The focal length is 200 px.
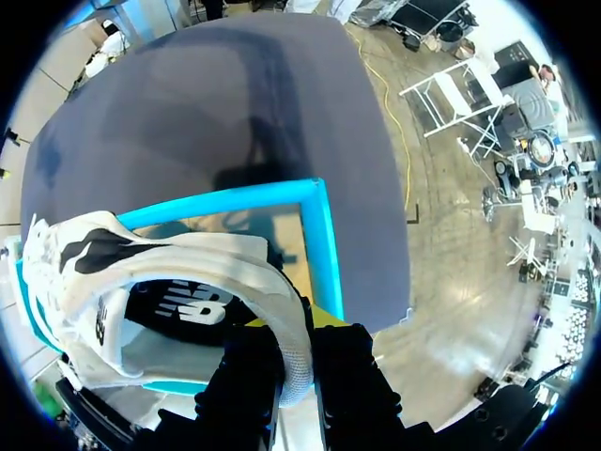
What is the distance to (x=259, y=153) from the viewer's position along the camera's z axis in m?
0.353

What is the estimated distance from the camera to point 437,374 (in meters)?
1.506

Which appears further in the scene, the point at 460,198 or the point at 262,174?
the point at 460,198

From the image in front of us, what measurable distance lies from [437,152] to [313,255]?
5.641 ft

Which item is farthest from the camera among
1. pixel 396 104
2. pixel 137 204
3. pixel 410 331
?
pixel 410 331

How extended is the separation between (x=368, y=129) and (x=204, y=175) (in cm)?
36.3

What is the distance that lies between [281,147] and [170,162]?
22.9 cm

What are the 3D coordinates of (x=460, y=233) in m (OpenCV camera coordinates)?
(1.523, 0.031, 1.413)

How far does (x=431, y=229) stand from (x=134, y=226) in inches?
67.85

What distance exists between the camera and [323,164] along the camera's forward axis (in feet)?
1.226

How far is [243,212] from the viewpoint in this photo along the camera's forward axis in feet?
1.138

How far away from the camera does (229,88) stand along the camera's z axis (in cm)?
33.6

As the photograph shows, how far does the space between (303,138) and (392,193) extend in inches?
8.87

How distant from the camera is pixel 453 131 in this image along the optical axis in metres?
1.383

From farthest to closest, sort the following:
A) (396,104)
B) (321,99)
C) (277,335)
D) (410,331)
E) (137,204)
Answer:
(410,331)
(396,104)
(321,99)
(137,204)
(277,335)

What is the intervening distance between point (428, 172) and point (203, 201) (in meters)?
1.661

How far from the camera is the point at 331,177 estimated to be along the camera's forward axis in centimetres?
37.7

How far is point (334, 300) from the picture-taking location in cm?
24.2

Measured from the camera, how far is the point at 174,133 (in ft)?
1.052

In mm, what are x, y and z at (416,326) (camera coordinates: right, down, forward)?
(1026, 839, 1362)

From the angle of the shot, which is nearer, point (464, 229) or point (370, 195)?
point (370, 195)

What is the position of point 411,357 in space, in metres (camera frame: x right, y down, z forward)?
(1.084, 1.221, 1.386)

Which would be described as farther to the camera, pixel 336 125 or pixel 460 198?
pixel 460 198
